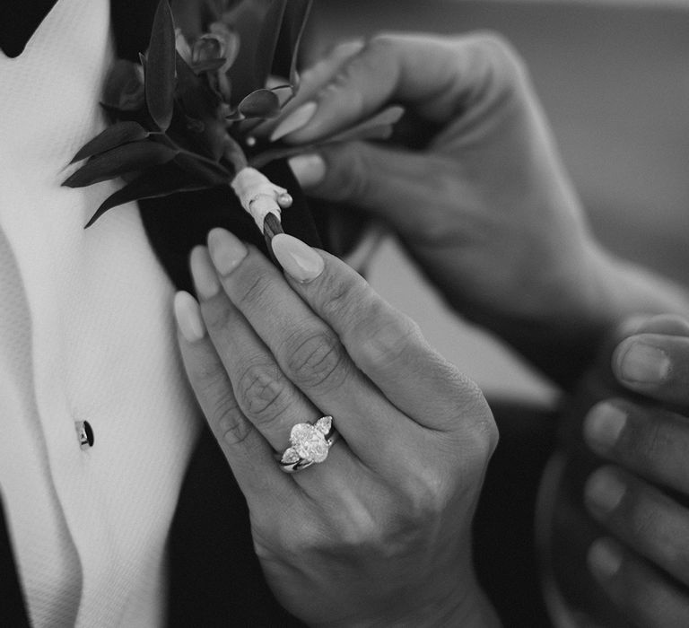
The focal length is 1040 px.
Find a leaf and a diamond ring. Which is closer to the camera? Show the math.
Leaf: at (353, 134), depth ≈ 30.1 cm
Diamond ring: at (309, 444), depth ≈ 26.6 cm
Comparison: 26.6 < 30.1
Answer: diamond ring
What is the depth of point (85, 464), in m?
0.263
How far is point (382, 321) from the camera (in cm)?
26.6
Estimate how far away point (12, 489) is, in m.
0.254
